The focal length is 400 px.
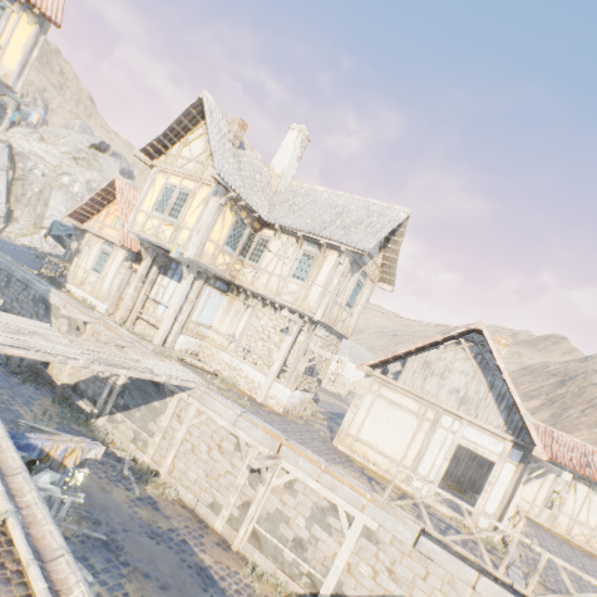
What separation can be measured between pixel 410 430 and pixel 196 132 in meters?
14.4

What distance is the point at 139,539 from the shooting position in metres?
9.59

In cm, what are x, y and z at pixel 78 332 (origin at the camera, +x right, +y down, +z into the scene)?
(-937, 150, 1682)

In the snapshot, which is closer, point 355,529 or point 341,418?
point 355,529

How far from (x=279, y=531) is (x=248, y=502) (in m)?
1.23

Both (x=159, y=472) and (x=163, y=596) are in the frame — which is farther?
(x=159, y=472)

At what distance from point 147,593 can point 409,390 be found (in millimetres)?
9655

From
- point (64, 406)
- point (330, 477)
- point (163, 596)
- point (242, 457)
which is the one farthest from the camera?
point (64, 406)

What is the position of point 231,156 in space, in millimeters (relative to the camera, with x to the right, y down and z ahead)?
(-2728, -5658, 16630)

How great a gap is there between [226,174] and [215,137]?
1.66 meters

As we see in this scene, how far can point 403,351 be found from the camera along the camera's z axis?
13503 mm

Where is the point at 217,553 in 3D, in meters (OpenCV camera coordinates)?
(-2.24, 7.05, 10.48)

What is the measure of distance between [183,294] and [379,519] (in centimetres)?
1118

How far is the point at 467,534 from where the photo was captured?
9138 millimetres

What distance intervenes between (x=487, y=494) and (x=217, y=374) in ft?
36.7

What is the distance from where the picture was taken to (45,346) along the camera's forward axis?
9.30m

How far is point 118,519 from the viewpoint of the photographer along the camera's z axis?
998cm

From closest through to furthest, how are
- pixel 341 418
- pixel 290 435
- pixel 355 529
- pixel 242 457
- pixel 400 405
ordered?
pixel 355 529 → pixel 242 457 → pixel 290 435 → pixel 400 405 → pixel 341 418

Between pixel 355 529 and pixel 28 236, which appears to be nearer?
pixel 355 529

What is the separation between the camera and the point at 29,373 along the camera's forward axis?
16246 millimetres

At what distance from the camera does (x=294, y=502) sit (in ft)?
35.9

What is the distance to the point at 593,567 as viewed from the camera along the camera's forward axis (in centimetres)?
1470

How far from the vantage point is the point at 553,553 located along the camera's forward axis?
45.5 ft
